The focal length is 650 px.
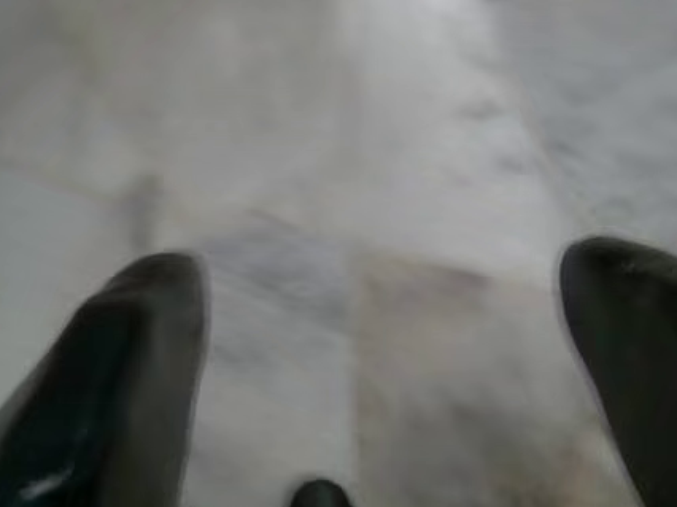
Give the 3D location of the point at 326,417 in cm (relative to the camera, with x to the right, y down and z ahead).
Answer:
(-1.3, 17.0, 67.0)

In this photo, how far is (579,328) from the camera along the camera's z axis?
99 millimetres

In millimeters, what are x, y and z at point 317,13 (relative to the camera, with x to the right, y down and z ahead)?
(-28, -309, 818)

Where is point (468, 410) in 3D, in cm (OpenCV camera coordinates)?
(13.0, 15.8, 65.2)

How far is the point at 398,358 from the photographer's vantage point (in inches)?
26.57

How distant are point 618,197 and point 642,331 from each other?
2.278 feet

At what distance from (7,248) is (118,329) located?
850mm

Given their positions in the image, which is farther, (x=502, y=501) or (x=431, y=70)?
(x=431, y=70)

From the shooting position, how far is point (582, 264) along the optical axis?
0.314 ft

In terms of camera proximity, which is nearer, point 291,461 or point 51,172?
point 291,461

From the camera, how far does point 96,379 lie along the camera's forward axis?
0.200 ft

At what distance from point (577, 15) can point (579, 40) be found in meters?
0.036

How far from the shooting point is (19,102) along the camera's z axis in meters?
0.834

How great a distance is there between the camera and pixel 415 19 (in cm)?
80.3

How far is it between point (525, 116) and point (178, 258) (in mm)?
714

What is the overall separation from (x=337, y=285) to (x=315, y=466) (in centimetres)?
19.0

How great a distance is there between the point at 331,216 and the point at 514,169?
0.211 metres

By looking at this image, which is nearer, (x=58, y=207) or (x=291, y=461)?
(x=291, y=461)

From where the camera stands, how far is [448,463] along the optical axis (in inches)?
25.21

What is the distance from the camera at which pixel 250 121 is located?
0.800m

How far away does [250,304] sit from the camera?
0.720 metres
